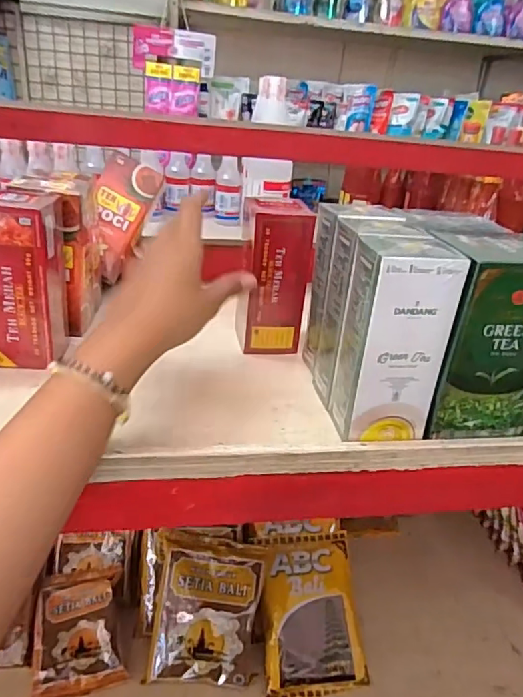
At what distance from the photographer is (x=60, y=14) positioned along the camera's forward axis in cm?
178.6

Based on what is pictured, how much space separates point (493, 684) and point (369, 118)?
1578mm

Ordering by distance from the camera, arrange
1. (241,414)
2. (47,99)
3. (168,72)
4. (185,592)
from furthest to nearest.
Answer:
(47,99)
(168,72)
(185,592)
(241,414)

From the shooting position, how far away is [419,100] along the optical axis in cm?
169.4

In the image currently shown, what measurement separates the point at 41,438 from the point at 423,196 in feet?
2.942

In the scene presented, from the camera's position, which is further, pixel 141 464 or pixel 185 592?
pixel 185 592

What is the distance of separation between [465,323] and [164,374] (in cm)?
25.0

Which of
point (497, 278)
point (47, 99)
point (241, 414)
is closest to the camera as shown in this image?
point (497, 278)

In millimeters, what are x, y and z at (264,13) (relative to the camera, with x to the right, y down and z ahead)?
(9, -992, 1565)

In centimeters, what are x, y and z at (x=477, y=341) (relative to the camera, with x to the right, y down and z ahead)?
(15.0, -0.5, 36.7)

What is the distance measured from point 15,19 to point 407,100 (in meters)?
1.314

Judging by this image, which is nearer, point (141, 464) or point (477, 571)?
point (141, 464)

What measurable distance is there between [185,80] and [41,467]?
4.836 ft

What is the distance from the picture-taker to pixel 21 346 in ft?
1.457

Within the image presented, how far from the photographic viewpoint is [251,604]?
0.620 metres

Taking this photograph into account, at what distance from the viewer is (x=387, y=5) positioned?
1601 millimetres

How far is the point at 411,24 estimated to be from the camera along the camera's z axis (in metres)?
1.617

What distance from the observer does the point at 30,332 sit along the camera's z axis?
440 millimetres

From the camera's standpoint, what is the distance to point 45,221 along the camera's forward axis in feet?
1.344

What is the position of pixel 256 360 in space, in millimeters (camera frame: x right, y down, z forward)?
(-5, 11, 513)

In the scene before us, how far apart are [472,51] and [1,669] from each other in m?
2.265

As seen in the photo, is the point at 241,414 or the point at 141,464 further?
the point at 241,414

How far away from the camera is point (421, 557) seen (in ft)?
2.662
